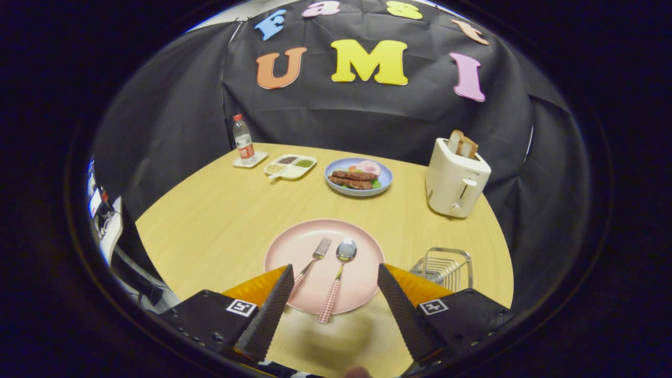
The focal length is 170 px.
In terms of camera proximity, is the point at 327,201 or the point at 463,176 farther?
the point at 327,201

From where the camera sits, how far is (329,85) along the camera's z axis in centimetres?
62.8

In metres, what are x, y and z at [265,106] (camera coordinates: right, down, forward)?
(-0.409, -0.536, 0.744)

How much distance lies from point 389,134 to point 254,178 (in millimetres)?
588

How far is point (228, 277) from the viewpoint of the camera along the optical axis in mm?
211

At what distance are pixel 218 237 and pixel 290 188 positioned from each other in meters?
0.25

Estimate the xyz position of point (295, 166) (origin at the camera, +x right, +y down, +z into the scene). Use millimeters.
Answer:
(-147, -96, 536)

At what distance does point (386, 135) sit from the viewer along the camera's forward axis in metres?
0.70

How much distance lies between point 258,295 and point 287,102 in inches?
35.34

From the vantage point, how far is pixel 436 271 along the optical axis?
239 mm

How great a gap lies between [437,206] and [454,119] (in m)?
0.53

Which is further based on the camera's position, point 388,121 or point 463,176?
point 388,121

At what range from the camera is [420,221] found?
363 mm

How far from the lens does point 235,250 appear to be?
0.27 m

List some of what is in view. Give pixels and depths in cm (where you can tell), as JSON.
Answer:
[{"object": "plate", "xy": [363, 291], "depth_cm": 21.2}, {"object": "black cloth wall", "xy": [367, 121], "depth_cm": 68.8}, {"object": "wire holder", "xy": [443, 268]}]

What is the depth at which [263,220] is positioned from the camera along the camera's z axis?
0.35 m

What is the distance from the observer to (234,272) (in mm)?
224

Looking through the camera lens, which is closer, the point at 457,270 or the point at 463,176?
the point at 457,270
